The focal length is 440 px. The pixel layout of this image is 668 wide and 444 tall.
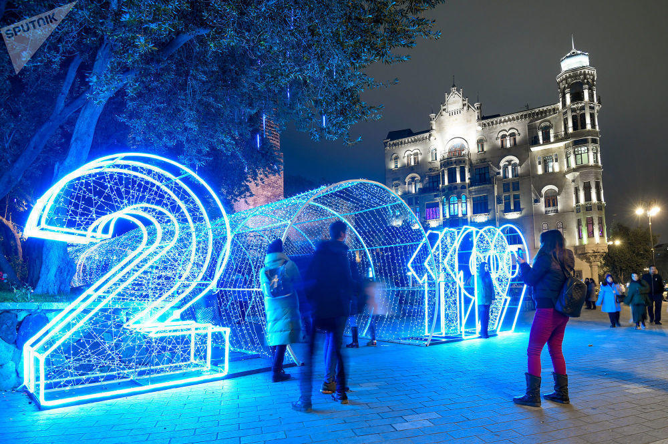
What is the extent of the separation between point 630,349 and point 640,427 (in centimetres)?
524

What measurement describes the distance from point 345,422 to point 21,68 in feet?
28.2

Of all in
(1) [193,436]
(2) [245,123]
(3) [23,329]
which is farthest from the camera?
(2) [245,123]

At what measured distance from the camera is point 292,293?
590 cm

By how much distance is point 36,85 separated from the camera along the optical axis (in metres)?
9.22

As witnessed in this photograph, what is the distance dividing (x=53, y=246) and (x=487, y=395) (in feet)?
24.6

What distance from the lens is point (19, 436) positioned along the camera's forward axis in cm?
402

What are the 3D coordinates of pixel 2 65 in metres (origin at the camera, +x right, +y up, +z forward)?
(-6.06, 2.87, 8.03)

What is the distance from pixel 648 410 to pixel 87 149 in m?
9.28

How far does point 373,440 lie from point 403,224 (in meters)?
39.0

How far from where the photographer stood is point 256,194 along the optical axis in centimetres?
2752

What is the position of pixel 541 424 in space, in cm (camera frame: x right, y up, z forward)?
(198, -193, 420)

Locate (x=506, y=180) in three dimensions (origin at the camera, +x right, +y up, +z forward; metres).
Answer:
(17.38, 4.19, 44.44)

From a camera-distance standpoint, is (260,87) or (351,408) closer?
(351,408)

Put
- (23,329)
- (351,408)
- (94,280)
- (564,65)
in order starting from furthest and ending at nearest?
(564,65), (94,280), (23,329), (351,408)

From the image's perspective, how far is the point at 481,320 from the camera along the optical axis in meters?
10.1

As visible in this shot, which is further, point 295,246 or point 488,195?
point 488,195

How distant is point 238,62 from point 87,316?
21.3 ft

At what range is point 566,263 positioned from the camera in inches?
193

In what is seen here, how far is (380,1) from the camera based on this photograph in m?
9.02

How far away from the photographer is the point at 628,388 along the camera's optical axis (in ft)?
18.0

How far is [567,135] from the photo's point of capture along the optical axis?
41719mm

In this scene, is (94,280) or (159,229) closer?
(159,229)
